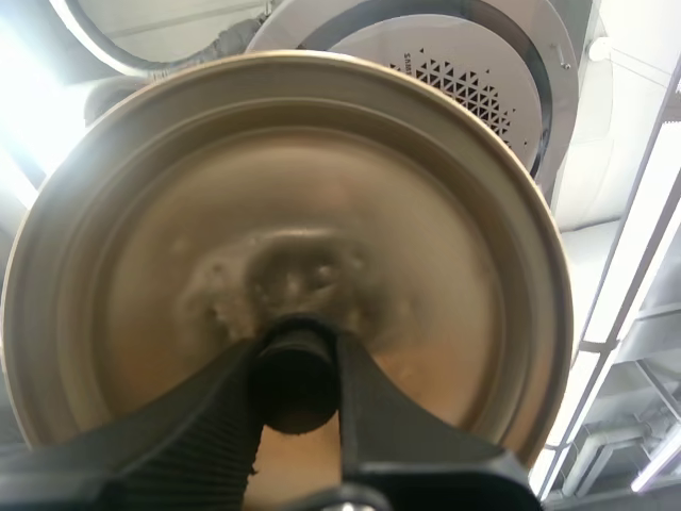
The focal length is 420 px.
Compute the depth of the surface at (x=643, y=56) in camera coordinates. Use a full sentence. The camera is separated from the surface at (x=643, y=56) by 1.78 metres.
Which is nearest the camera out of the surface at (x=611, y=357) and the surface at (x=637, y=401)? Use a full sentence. The surface at (x=611, y=357) and the surface at (x=637, y=401) differ in depth, and the closer of them is the surface at (x=611, y=357).
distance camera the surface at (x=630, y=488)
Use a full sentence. Relative to the camera, the surface at (x=630, y=488) sits at a depth of 3.77 metres.
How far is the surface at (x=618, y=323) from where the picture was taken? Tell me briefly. The surface at (x=618, y=323) is at a depth of 1.81 metres.
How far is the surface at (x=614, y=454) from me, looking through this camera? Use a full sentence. From the viewpoint of this photo, the surface at (x=614, y=454) is 3.55 metres away.
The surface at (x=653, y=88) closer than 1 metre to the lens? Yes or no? No
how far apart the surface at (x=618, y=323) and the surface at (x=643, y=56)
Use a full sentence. Measured in 3D, the distance from the surface at (x=618, y=323) to the surface at (x=643, y=56) is 1.17 metres.
